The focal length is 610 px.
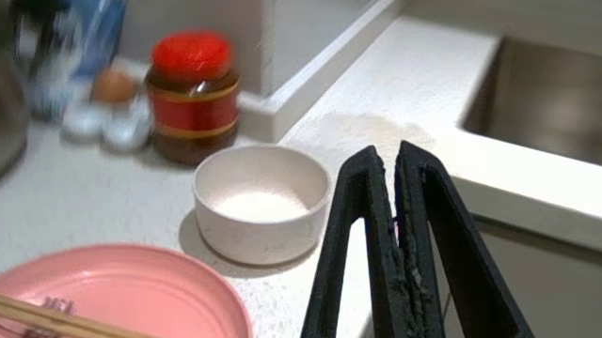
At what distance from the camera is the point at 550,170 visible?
61.4 cm

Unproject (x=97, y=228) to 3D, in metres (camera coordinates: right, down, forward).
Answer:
(-0.171, 0.051, 0.523)

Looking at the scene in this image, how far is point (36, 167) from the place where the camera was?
59.6cm

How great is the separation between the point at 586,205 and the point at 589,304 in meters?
0.141

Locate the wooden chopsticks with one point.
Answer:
[110, 332]

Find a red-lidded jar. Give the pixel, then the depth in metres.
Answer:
(194, 96), 0.562 metres

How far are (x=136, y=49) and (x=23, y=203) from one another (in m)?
0.217

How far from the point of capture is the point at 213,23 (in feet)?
2.058

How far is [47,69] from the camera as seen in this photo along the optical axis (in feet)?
2.119

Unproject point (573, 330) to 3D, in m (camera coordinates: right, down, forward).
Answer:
(0.313, 0.186, 0.675)

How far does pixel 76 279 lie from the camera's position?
451 millimetres

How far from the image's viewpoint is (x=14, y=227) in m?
0.519

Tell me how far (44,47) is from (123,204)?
210mm

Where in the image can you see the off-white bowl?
(261,212)

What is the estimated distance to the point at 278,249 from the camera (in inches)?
18.75

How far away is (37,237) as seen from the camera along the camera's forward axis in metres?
0.511
